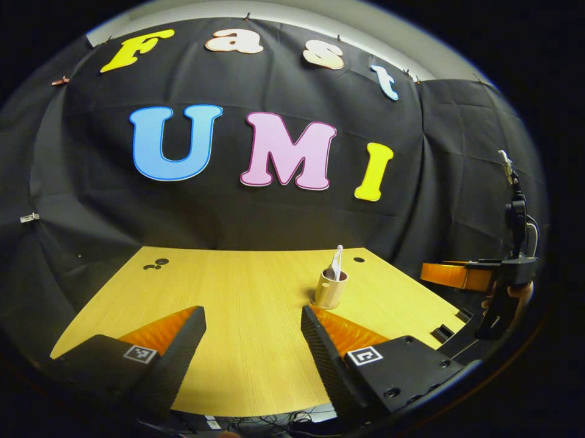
Which is closer to the camera if you compare the small white square tags @ (139, 354) and point (233, 272)?
A. point (233, 272) B. the small white square tags @ (139, 354)
Answer: B. the small white square tags @ (139, 354)
How much distance separates the camera from point (373, 291)?
A. 12.2 inches B. 32.9 inches C. 20.0 inches
Answer: C. 20.0 inches
How far away from the viewer does point (273, 182) sit?
A. 16.5 inches B. 25.5 inches
Answer: B. 25.5 inches
